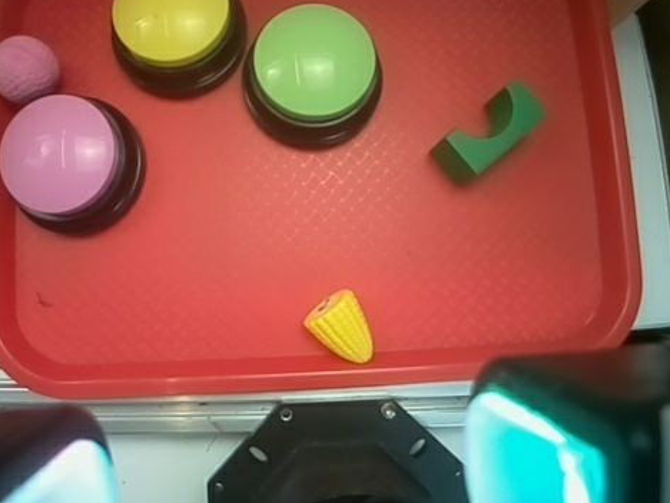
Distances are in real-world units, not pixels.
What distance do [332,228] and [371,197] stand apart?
0.03 metres

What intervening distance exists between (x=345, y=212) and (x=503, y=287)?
0.375 feet

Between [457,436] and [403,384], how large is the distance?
0.167ft

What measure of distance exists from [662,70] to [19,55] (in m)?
0.44

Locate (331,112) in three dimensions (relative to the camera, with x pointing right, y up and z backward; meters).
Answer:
(-0.002, 0.082, -0.282)

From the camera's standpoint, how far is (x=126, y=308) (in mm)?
292

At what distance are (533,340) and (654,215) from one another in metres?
0.13

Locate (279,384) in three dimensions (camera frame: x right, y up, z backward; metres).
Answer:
(-0.033, -0.081, -0.285)

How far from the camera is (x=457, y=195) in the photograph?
0.32 metres

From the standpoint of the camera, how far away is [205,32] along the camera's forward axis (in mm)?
276

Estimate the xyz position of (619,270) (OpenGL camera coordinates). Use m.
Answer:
(0.187, -0.012, -0.317)

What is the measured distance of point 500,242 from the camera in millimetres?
319

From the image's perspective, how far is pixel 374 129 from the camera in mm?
318

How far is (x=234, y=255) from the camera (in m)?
0.30

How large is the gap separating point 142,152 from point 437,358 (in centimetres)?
22.9

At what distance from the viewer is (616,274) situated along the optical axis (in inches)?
12.49

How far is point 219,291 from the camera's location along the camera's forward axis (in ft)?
0.98

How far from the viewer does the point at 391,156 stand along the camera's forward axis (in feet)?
1.04
